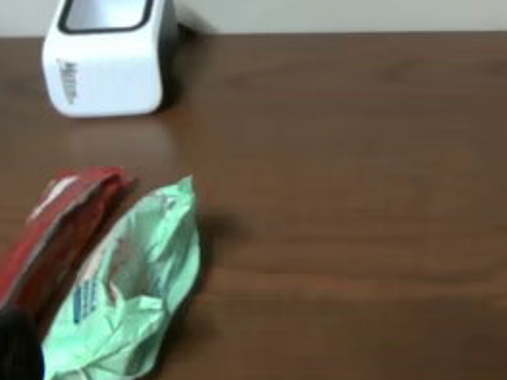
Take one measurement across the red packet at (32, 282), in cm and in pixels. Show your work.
Real size ≈ 2.9 cm
Endpoints: (4, 259), (50, 297)
Apparent size = √((50 − 4)² + (297 − 259)²) = 60 px
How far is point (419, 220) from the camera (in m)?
0.37
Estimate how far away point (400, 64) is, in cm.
54.4
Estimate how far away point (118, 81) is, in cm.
47.5
